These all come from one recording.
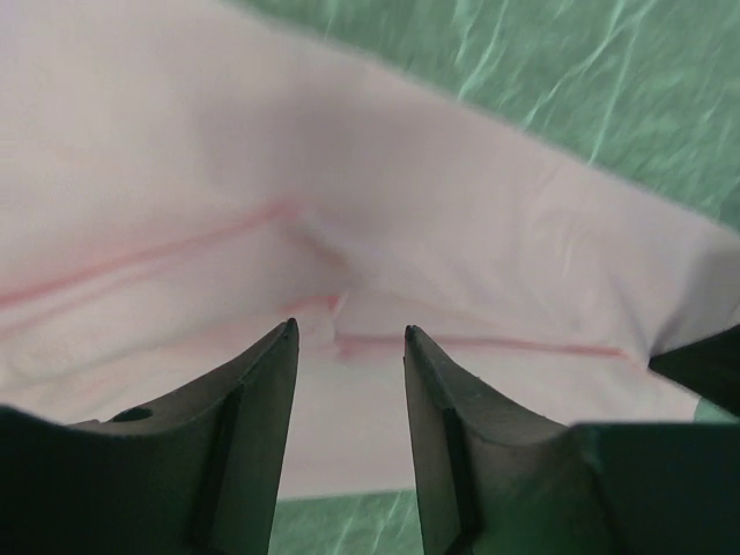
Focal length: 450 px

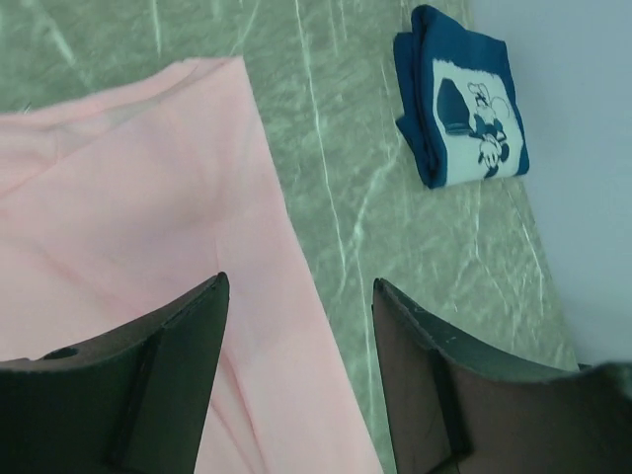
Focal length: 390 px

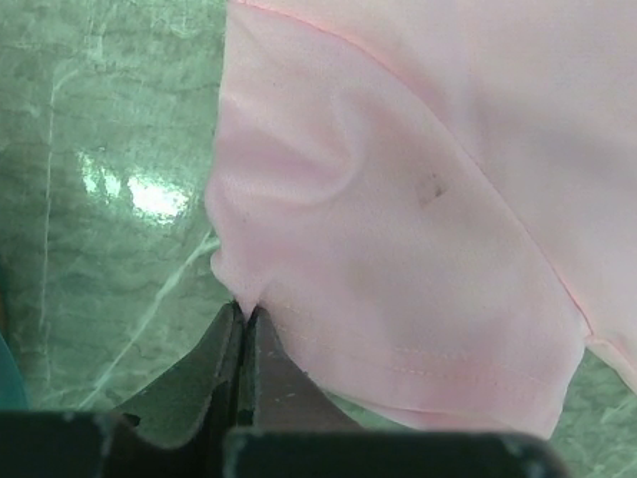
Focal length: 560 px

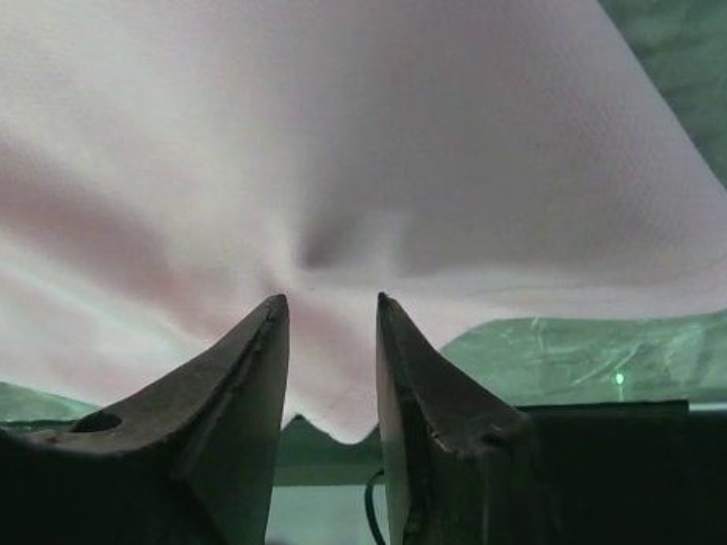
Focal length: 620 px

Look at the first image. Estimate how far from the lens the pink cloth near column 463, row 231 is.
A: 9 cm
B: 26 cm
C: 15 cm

B

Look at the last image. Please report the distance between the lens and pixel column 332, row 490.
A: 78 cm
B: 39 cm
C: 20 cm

B

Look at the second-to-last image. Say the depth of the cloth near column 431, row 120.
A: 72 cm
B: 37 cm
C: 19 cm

C

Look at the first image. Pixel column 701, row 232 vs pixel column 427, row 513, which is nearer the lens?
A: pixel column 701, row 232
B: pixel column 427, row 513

B

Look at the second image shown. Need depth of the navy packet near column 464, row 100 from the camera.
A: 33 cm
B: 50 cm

B

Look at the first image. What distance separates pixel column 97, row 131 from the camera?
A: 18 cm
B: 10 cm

A

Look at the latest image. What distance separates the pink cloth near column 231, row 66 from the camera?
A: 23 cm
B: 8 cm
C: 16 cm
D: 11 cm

D

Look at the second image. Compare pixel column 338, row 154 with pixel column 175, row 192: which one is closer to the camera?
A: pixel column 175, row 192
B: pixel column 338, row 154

A

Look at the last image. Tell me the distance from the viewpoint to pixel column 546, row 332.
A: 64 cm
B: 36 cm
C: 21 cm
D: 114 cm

C

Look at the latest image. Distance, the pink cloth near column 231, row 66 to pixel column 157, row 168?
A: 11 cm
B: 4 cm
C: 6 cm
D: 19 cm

B

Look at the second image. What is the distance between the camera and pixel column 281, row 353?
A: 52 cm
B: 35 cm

B

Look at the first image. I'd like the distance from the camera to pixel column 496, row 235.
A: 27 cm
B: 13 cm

A

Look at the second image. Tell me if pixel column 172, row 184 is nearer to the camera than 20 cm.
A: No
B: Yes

A

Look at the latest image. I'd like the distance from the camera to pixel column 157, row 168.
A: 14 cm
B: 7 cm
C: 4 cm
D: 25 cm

A

